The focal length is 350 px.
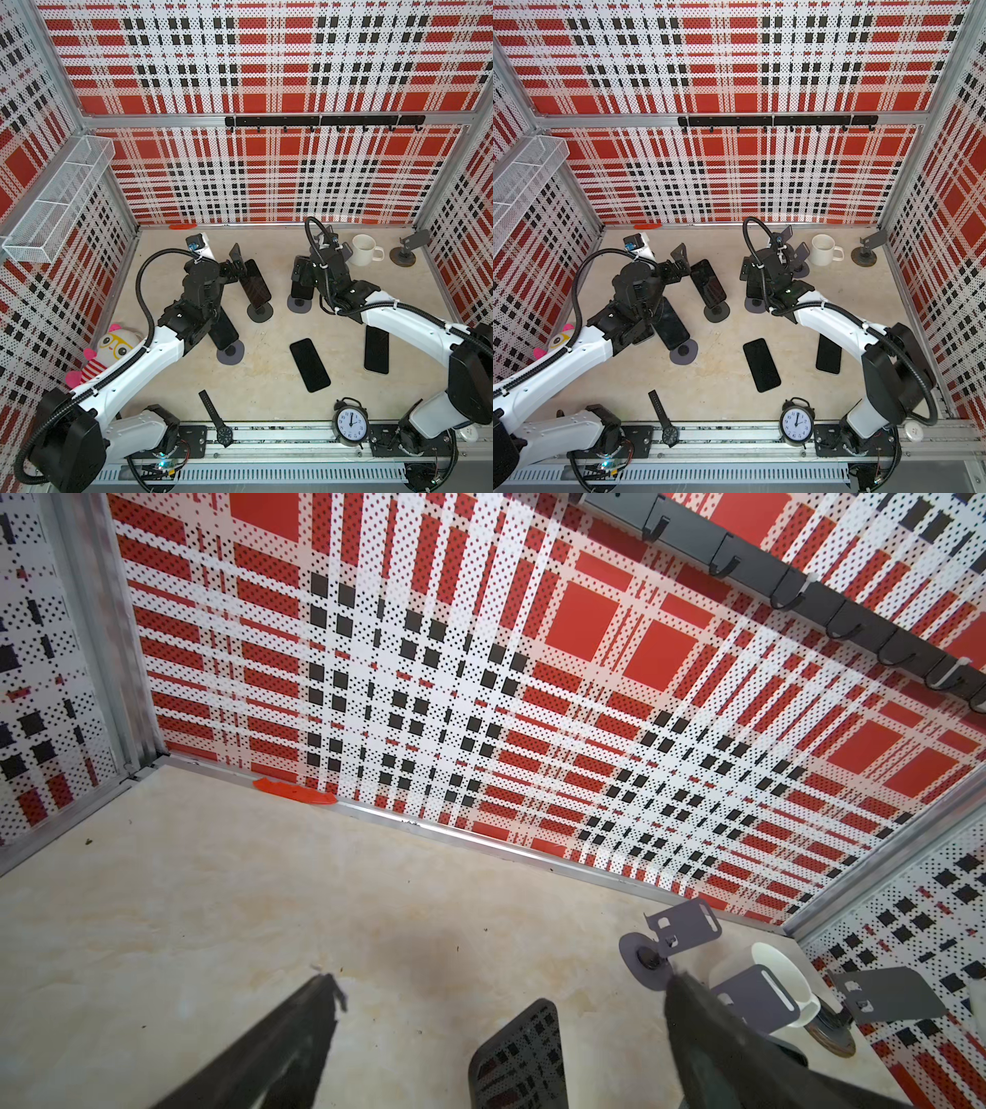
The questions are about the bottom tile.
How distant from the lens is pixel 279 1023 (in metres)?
0.077

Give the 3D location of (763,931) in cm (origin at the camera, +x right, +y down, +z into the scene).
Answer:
(53.5, 25.3, 70.4)

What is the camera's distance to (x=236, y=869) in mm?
402

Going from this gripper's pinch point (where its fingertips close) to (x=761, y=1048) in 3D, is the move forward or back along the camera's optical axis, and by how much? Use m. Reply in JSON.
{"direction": "back", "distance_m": 0.027}

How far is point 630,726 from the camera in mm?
516

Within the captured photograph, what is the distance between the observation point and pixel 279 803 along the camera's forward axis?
0.494 meters

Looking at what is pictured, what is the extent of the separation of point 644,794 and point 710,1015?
0.555 meters

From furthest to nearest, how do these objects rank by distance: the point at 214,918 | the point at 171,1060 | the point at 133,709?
the point at 133,709, the point at 214,918, the point at 171,1060

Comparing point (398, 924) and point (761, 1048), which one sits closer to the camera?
point (761, 1048)

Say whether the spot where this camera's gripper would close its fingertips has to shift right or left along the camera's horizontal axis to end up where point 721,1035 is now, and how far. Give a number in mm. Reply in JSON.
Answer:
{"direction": "right", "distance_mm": 46}

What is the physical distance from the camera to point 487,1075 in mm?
190

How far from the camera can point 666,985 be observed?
0.491m

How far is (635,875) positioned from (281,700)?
2.203ft

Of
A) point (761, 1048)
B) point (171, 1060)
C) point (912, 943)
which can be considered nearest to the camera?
point (761, 1048)

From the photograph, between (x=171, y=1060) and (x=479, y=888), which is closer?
(x=171, y=1060)

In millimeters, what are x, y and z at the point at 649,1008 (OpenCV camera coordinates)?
(196, 259, 457)

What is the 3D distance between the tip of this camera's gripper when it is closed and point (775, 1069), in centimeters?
6.0

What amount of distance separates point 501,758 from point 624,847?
298 mm

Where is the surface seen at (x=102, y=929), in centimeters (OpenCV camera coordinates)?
(-36.3, 11.3, 31.6)

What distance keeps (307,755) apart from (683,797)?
2.019 ft

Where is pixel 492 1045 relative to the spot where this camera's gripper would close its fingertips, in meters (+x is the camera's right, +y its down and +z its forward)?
(-0.004, 0.081, 0.103)

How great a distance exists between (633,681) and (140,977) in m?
0.605

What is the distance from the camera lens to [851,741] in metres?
0.521

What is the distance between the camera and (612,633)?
17.33 inches

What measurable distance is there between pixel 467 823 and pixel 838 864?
0.701 metres

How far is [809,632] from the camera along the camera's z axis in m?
0.435
